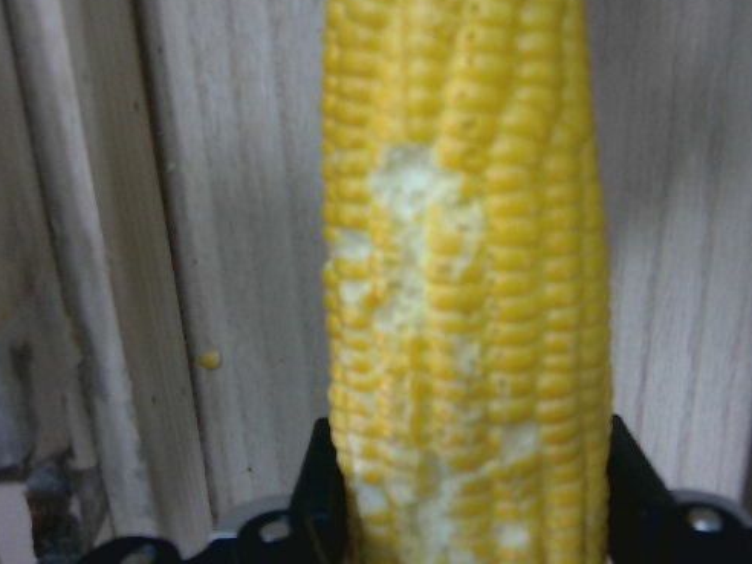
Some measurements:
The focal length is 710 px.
how far r the fingers from the corn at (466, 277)
(A) 29.2 centimetres
(B) 7.2 centimetres
(C) 14.5 centimetres
(D) 58.8 centimetres
Answer:
B
